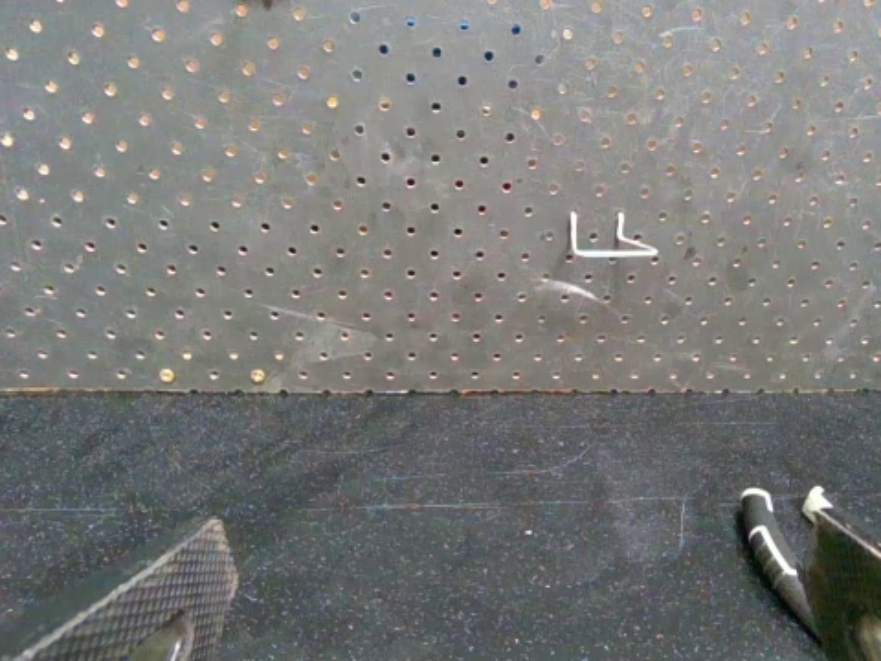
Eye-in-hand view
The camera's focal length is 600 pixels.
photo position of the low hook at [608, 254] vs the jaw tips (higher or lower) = Higher.
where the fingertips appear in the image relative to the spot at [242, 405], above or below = Below.
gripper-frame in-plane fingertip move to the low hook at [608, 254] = 2.1 inches right, 1.5 inches down.
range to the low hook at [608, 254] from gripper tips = 10.5 inches.
